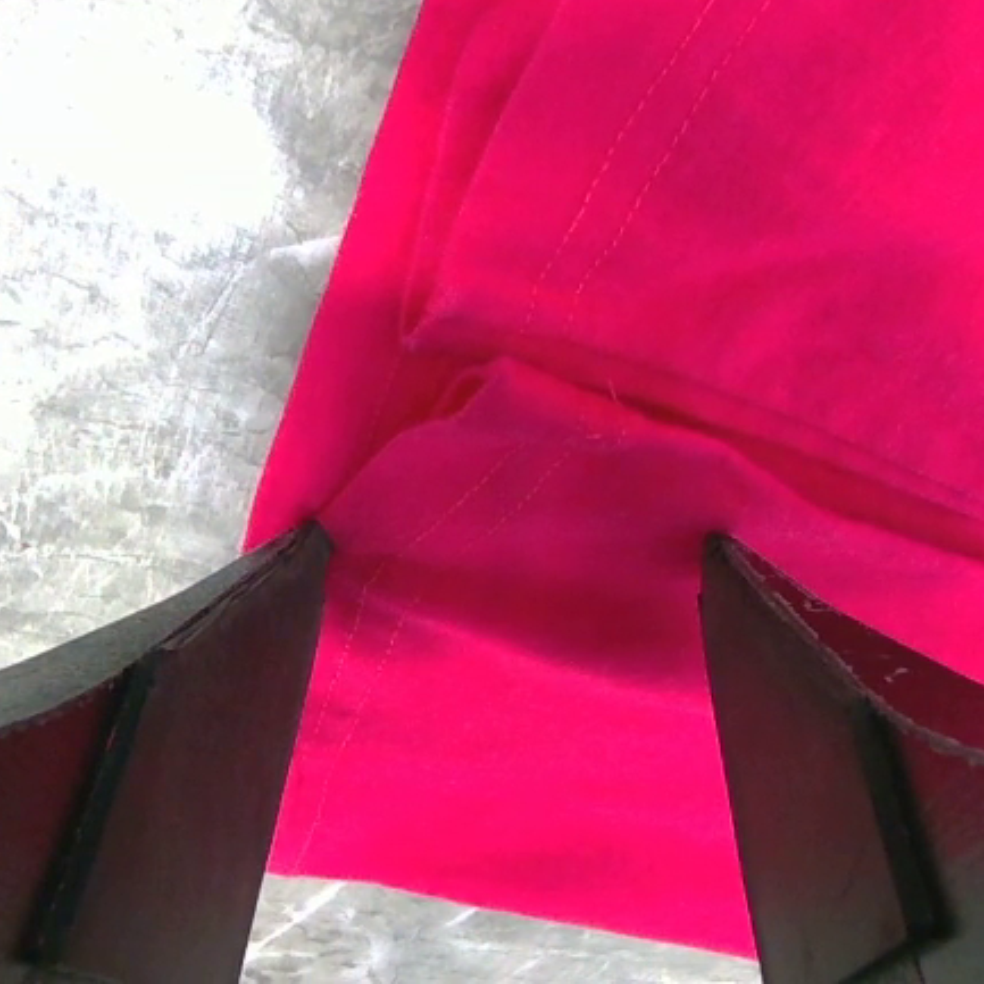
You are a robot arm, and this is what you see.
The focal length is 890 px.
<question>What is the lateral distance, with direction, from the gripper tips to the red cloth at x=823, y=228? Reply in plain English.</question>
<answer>The horizontal offset in the image from the tool tip to the red cloth is 44 millimetres right.</answer>
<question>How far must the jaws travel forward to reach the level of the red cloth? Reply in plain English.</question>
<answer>The fingertips would draw even with the red cloth after a forward move of 21 millimetres.</answer>
